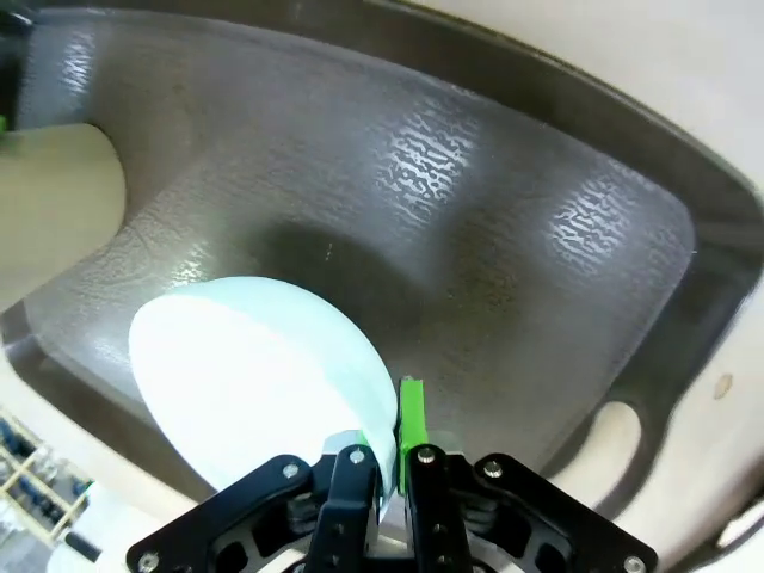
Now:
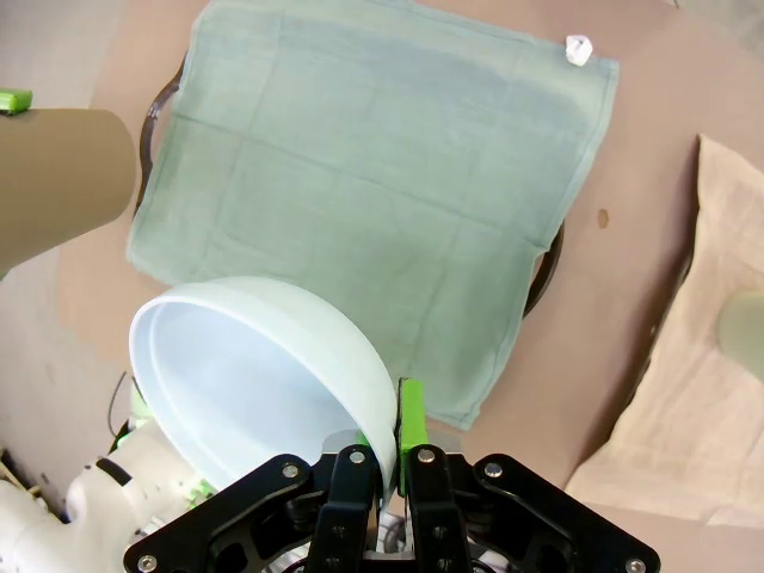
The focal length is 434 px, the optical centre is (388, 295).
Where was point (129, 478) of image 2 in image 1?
[100, 553]
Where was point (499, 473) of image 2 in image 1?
on the gripper
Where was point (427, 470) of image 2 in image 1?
on the gripper
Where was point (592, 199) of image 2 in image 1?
[719, 358]
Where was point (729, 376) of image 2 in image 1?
out of view
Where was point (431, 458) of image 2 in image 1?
on the gripper
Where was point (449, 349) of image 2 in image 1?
hidden
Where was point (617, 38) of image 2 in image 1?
out of view
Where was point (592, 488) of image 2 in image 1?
out of view
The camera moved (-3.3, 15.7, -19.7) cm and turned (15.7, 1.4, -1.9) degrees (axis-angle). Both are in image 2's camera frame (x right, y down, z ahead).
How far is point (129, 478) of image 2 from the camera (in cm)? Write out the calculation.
Same point in image 1: (100, 553)
Lens distortion: too large to triangulate
Estimated depth ≈ 47.4 cm
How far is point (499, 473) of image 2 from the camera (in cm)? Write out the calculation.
Same point in image 1: it moves with the camera, so can't triangulate
Estimated depth ≈ 10.1 cm
